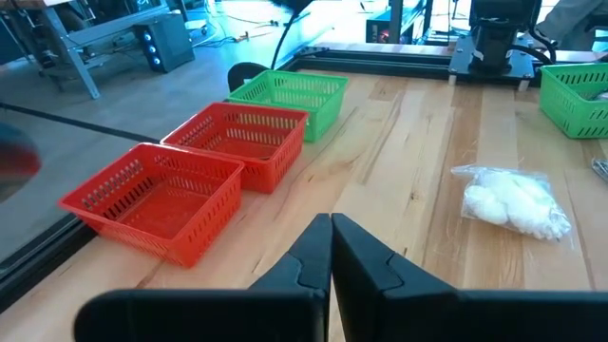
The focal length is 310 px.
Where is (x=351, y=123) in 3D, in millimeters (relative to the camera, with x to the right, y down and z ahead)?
(69, -78, 471)

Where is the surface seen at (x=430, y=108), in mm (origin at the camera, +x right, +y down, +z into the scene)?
(195, -102, 480)

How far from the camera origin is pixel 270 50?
359.1cm

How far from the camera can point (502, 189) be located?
286 millimetres

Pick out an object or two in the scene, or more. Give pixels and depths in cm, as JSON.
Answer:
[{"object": "white packet", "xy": [514, 199], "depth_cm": 27.5}]

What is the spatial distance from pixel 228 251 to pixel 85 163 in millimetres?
2340

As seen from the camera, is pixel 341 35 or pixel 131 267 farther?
pixel 341 35

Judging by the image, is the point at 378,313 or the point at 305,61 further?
the point at 305,61

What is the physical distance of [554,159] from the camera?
14.05 inches

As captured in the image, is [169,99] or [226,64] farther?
[226,64]

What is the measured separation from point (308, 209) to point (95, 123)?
2889 millimetres

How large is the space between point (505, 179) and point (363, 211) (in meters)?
0.14

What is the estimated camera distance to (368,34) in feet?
7.84

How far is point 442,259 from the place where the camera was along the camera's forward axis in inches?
10.56

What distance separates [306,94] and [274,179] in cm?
21.3

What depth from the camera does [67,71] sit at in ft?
10.51

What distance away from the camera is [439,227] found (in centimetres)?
29.7

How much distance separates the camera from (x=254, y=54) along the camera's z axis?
355.9 centimetres
